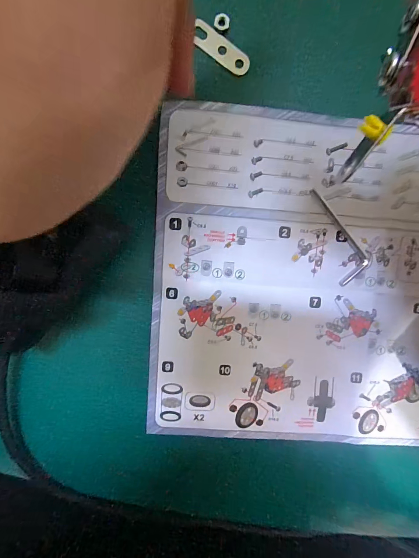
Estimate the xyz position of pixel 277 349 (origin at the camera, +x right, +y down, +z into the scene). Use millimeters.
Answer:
(36, 38, 157)

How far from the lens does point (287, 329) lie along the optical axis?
0.512ft

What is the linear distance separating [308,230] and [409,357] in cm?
9.1

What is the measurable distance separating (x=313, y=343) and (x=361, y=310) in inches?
1.23

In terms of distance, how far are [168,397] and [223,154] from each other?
0.13m

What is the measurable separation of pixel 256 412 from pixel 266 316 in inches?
2.10

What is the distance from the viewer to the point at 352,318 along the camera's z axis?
0.16 m

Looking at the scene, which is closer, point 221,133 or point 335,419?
point 221,133

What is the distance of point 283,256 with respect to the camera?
0.498 feet

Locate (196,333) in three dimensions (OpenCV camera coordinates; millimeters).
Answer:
(-7, 29, 154)

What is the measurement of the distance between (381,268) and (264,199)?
72mm

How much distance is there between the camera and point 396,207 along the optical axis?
0.492 ft

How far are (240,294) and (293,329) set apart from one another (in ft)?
0.11

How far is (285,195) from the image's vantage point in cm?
14.8

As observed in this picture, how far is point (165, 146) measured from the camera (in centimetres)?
13.7

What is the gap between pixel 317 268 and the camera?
0.15 meters

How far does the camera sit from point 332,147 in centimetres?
14.5

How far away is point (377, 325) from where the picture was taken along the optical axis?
15.7cm

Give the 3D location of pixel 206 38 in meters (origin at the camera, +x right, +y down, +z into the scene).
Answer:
(-0.002, -0.114, 0.138)
